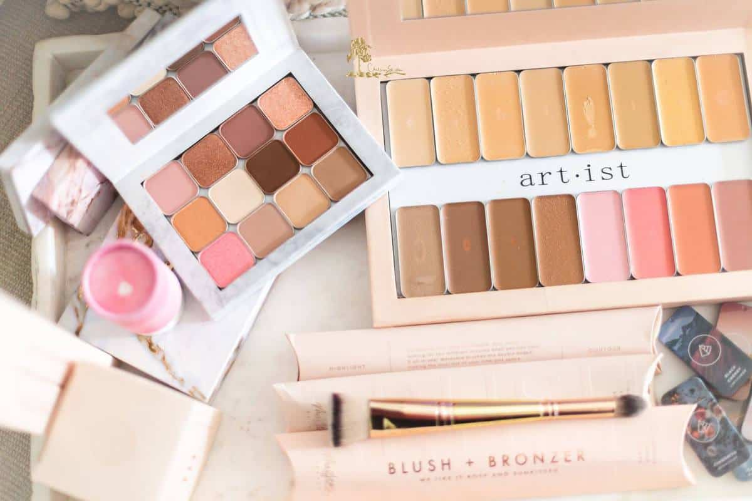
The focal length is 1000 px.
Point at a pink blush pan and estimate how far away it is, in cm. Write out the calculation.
Pixel: (603, 237)
Edge pixels: (597, 191), (609, 281)
Span in the image = sqrt((609 - 597)^2 + (281 - 191)^2) = 91 px
Real span ≈ 5.0 cm
Depth = focal length * real span / span in the image = 1000 * 5.0 / 91 = 54.9 cm
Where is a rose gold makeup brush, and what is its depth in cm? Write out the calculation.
Pixel: (458, 415)
Edge pixels: (329, 422), (645, 404)
Span in the image = sqrt((645 - 329)^2 + (422 - 404)^2) = 317 px
Real span ≈ 16.0 cm
Depth = focal length * real span / span in the image = 1000 * 16.0 / 317 = 50.5 cm
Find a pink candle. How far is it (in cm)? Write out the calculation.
Pixel: (132, 287)
Edge pixels: (89, 257), (177, 320)
Span in the image = sqrt((177 - 89)^2 + (320 - 257)^2) = 108 px
Real span ≈ 5.5 cm
Depth = focal length * real span / span in the image = 1000 * 5.5 / 108 = 50.9 cm
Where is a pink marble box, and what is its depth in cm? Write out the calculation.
Pixel: (75, 191)
Edge pixels: (55, 158), (96, 223)
Span in the image = sqrt((96 - 55)^2 + (223 - 158)^2) = 77 px
Real span ≈ 4.1 cm
Depth = focal length * real span / span in the image = 1000 * 4.1 / 77 = 53.2 cm
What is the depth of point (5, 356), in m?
0.45
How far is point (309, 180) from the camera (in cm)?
55.5
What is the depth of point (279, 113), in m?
0.56
